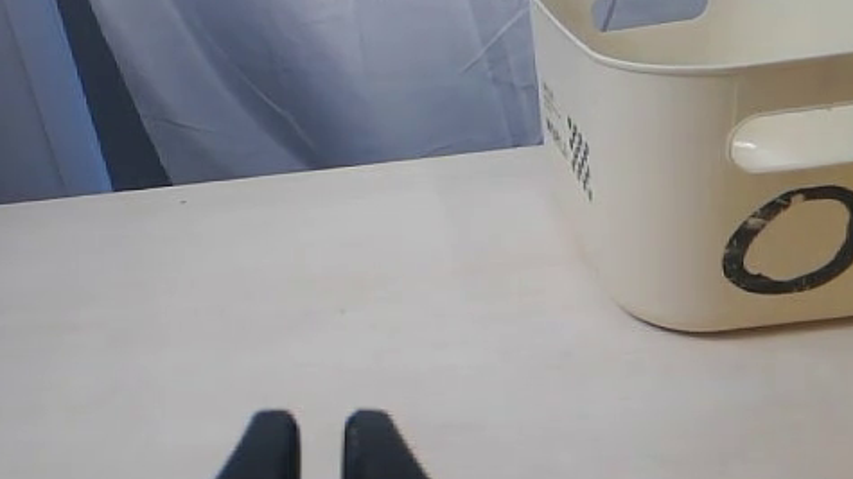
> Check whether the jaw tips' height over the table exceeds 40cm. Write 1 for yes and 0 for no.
0
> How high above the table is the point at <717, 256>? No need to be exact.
5cm
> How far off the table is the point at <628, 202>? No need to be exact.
7cm
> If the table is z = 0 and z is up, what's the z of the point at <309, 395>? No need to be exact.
0cm
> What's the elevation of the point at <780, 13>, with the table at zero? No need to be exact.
10cm
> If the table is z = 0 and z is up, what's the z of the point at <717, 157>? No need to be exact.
10cm
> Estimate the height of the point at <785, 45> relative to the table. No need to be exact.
8cm
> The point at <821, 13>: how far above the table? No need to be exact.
10cm
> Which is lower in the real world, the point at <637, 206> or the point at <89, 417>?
the point at <89, 417>
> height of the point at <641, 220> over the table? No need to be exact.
7cm
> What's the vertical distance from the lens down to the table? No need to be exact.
28cm
